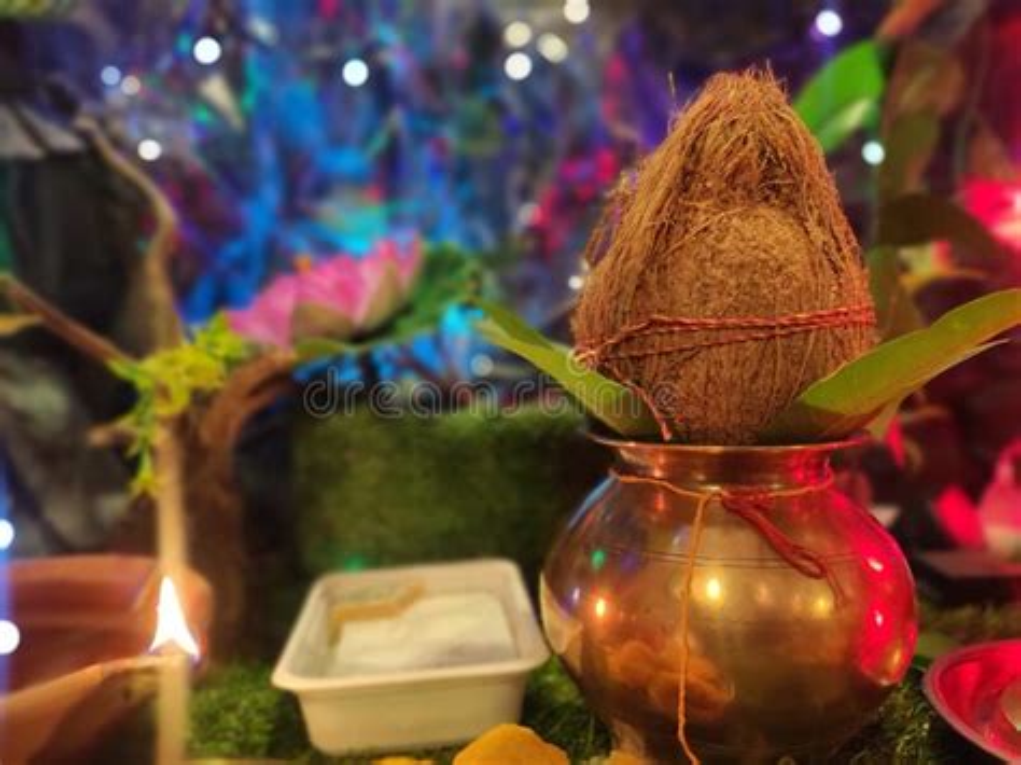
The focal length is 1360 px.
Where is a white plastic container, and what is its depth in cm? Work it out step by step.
Pixel: (410, 690)
Edge pixels: (276, 686), (541, 636)
Size in pixels = √((541 - 276)² + (686 - 636)²) = 270 px
Physical size ≈ 11.5 cm
Depth = focal length · physical size / size in pixels = 1360 · 11.5 / 270 = 57.9 cm
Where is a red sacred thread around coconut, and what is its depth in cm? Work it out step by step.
Pixel: (718, 324)
Edge pixels: (580, 363), (873, 309)
Size in pixels = √((873 - 580)² + (363 - 309)²) = 298 px
Physical size ≈ 11.2 cm
Depth = focal length · physical size / size in pixels = 1360 · 11.2 / 298 = 51.1 cm
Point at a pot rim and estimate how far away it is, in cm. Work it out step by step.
Pixel: (726, 449)
Edge pixels: (582, 432), (873, 440)
Size in pixels = √((873 - 582)² + (440 - 432)²) = 291 px
Physical size ≈ 11.2 cm
Depth = focal length · physical size / size in pixels = 1360 · 11.2 / 291 = 52.3 cm
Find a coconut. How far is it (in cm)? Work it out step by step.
Pixel: (724, 270)
Edge pixels: (694, 442), (754, 72)
Size in pixels = √((754 - 694)² + (442 - 72)²) = 375 px
Physical size ≈ 14.1 cm
Depth = focal length · physical size / size in pixels = 1360 · 14.1 / 375 = 51.1 cm
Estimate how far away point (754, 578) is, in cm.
50.0
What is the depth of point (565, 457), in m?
0.729
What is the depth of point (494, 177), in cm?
82.9
